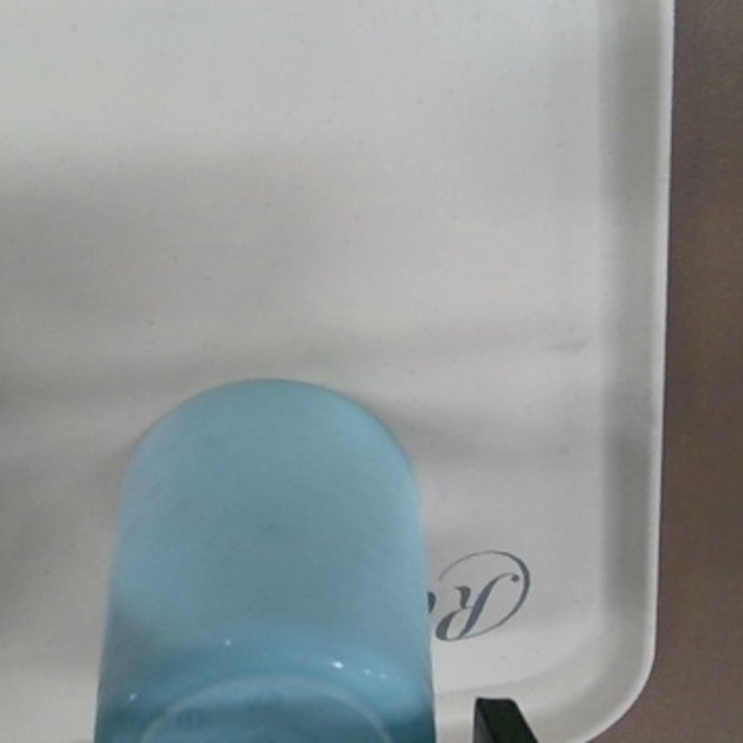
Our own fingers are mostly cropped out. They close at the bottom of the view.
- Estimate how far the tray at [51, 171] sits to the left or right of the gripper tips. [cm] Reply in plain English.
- To line the gripper up with the tray at [51, 171], it needs to move 3.9 centimetres left.
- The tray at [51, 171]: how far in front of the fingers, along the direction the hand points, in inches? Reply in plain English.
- In the pointing direction, the distance still to close between the jaws and the tray at [51, 171] is 0.6 inches.
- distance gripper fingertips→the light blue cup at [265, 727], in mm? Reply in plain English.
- The separation between the fingertips and the light blue cup at [265, 727] measures 44 millimetres.
